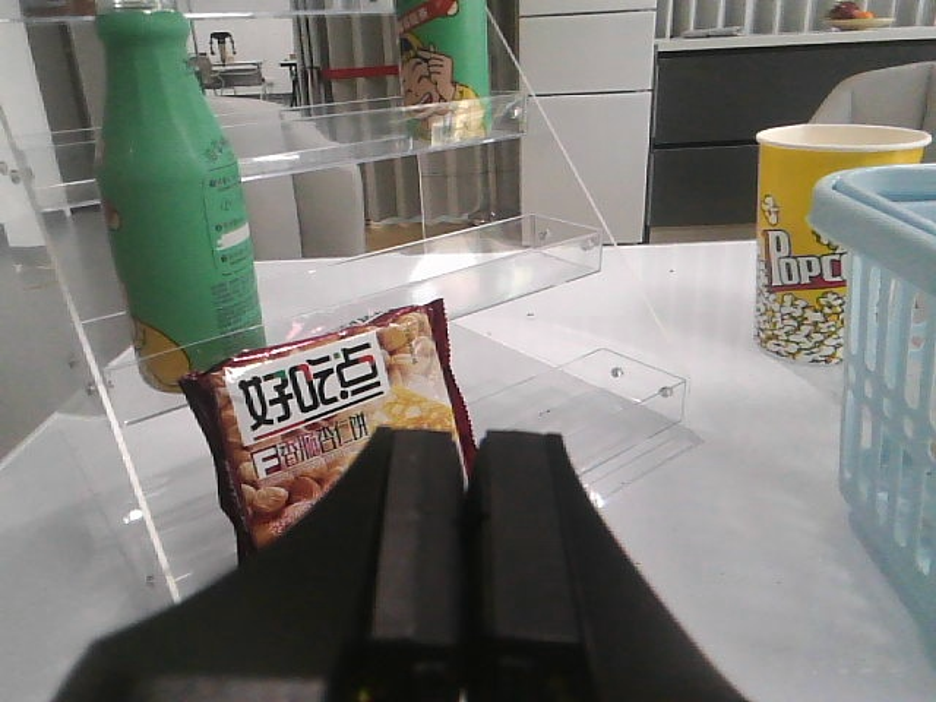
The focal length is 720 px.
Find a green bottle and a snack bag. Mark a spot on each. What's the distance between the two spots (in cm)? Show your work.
Green bottle: pixel (177, 192), depth ≈ 33.2 cm
Snack bag: pixel (334, 424), depth ≈ 35.6 cm
Offset in the image plane ≈ 13.0 cm
Depth offset = 35.6 − 33.2 = 2.4 cm
Straight-line distance = √(offset in the image plane² + depth offset²) = √(13.0² + 2.4²) = 13.2 cm
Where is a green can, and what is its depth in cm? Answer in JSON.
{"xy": [442, 60], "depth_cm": 49.5}
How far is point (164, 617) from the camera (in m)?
0.067
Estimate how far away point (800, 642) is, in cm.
32.8
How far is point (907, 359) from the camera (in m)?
0.315
